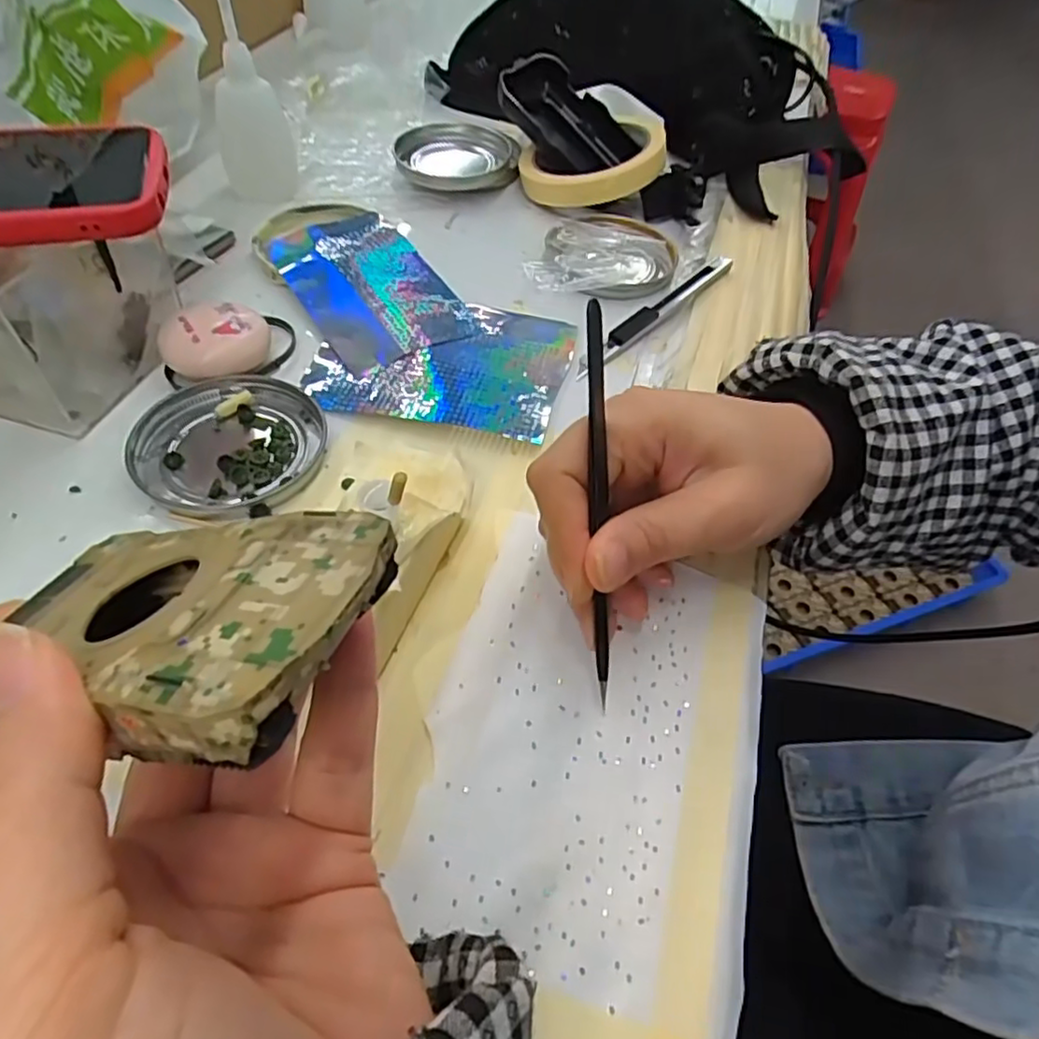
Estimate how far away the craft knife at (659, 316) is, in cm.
37.1
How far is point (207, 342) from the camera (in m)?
0.305
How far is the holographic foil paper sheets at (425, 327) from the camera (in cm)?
35.2
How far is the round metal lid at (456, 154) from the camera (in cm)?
46.0
